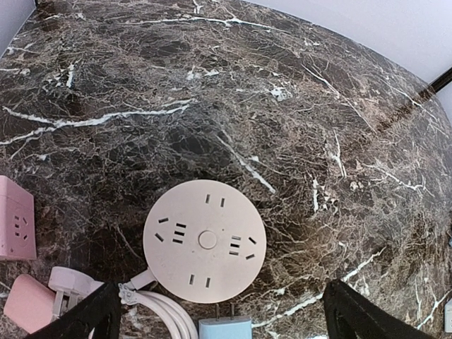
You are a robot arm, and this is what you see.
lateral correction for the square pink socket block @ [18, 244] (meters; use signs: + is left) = 0.155
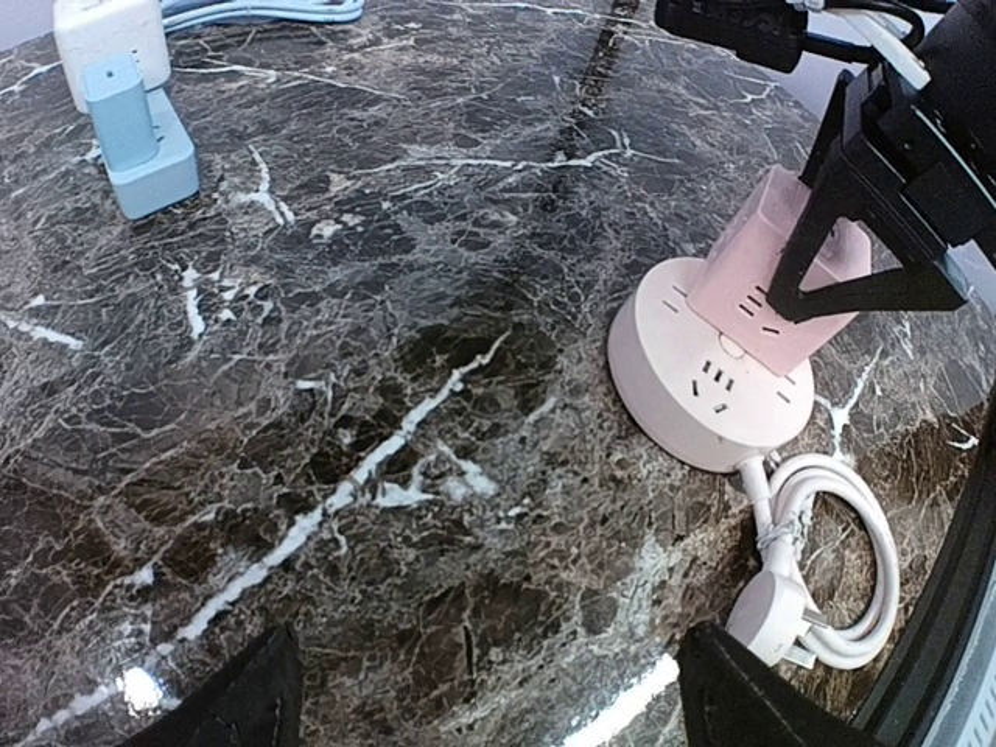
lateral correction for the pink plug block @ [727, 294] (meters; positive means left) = -0.098
